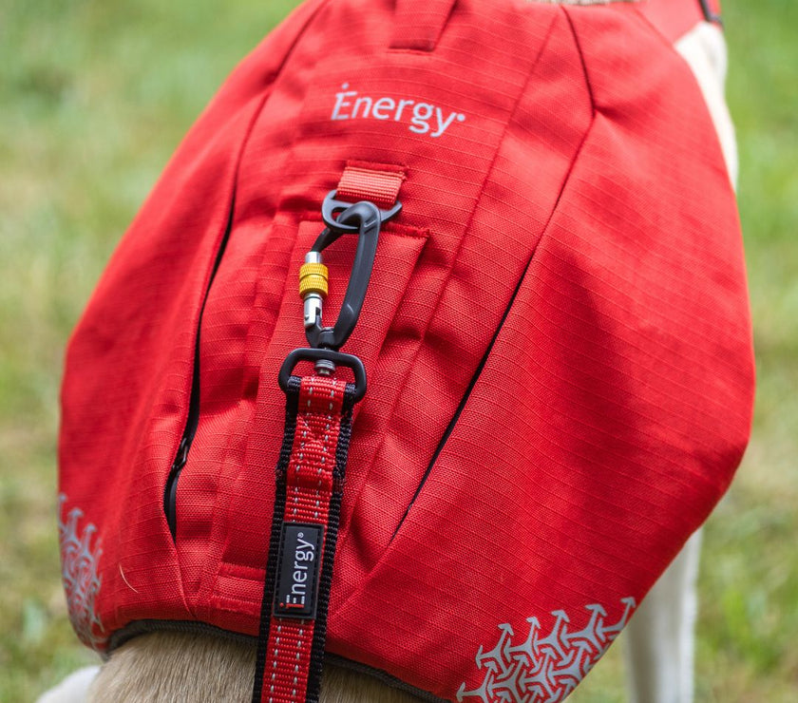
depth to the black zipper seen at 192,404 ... 634 millimeters
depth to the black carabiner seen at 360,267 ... 604 millimeters
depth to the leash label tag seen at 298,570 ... 572 millimeters
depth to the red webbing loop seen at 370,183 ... 629 millimeters
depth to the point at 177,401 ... 627 millimeters
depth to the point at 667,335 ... 638 millimeters
